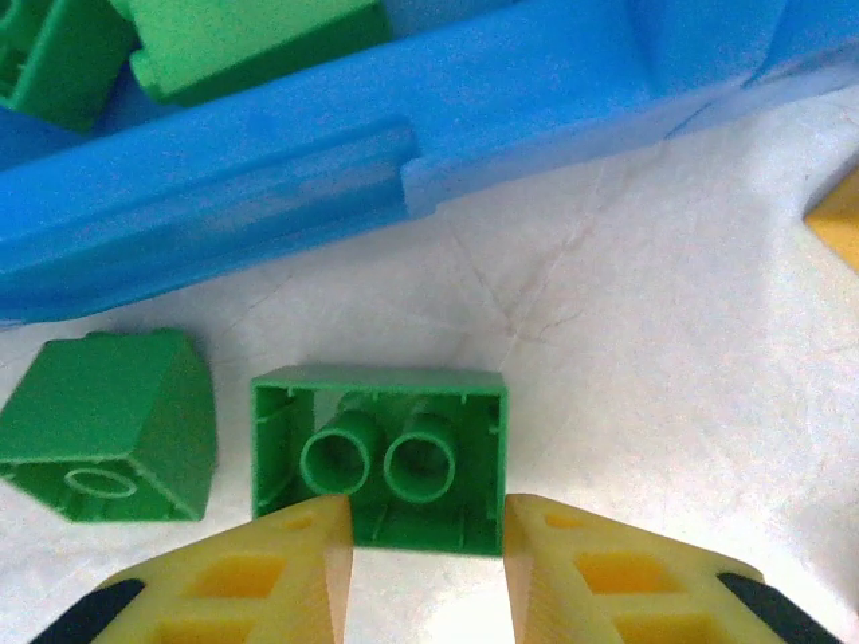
Where would you grab the green brick at (207, 50), its right or left side, to pull it out toward the nearest side edge of the image?
Options: right | left
left
Suppose a robot drags the green brick at (207, 50) a little to the left. Relative to the image, is that toward the centre or away from the centre?
Options: away from the centre | toward the centre
away from the centre
